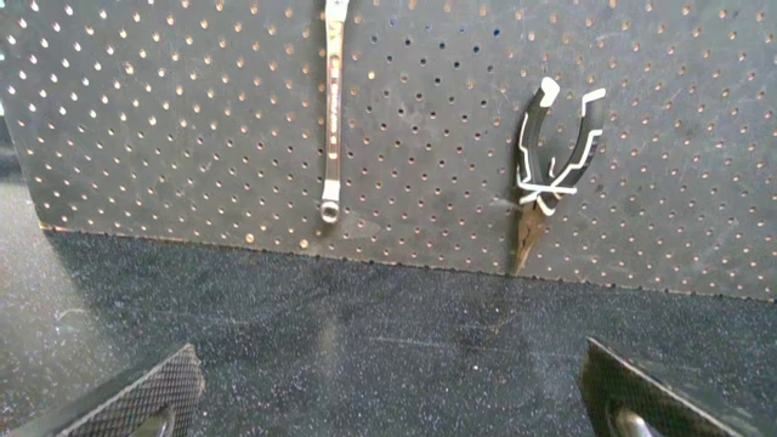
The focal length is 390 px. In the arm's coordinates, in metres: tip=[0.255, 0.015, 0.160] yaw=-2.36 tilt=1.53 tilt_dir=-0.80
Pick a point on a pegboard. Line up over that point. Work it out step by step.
Pegboard: pixel (182, 121)
Spot straight below the gripper: below the image
Error right in the image ~ -0.183 m
Error up in the image ~ 0.256 m
Image right, in the arm's axes = (cos(yaw), sin(yaw)) = (cos(-2.36), sin(-2.36)) = (-0.710, -0.704)
Image up, in the arm's axes = (-sin(yaw), cos(yaw)) = (0.704, -0.710)
Move = error right * image right + error up * image up = -0.183 * (-0.710, -0.704) + 0.256 * (0.704, -0.710) = (0.310, -0.053) m
Target = tip + move = (0.255, 0.015) + (0.310, -0.053) = (0.565, -0.038) m
Distance to move = sqrt(0.310**2 + (-0.053)**2) = 0.314 m
Lined up already (within 0.02 m)? 0.314 >= 0.02, so no
